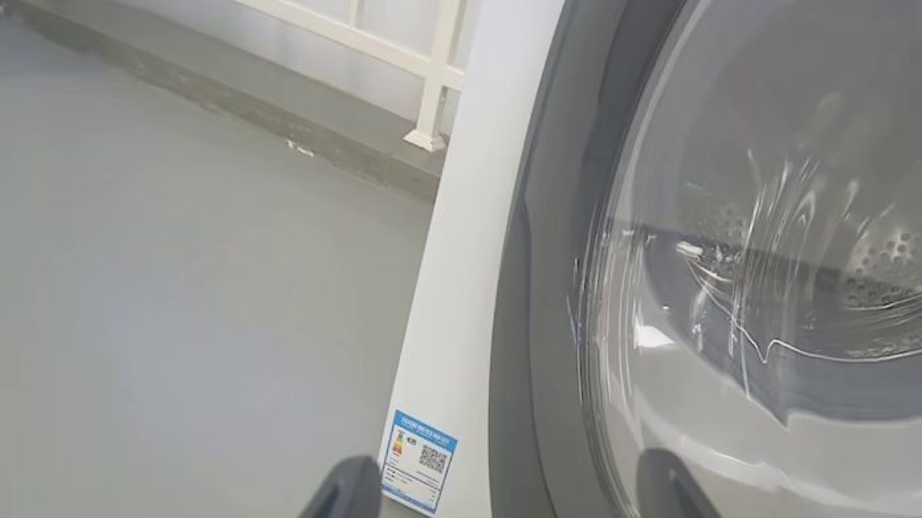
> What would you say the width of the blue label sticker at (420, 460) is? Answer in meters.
0.06 m
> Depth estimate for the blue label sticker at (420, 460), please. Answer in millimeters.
609 mm
